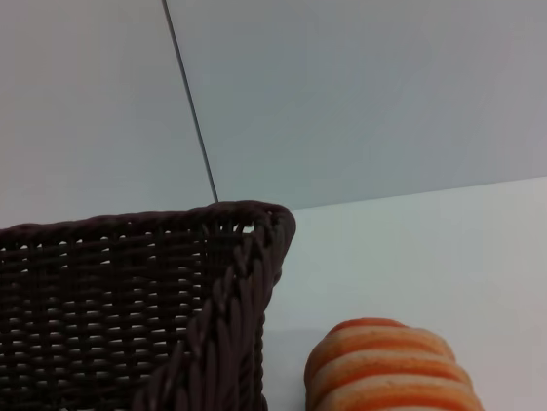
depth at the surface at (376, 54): 486 millimetres
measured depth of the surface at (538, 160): 517 millimetres
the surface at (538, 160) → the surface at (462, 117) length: 79 millimetres
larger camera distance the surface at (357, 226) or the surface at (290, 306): the surface at (357, 226)
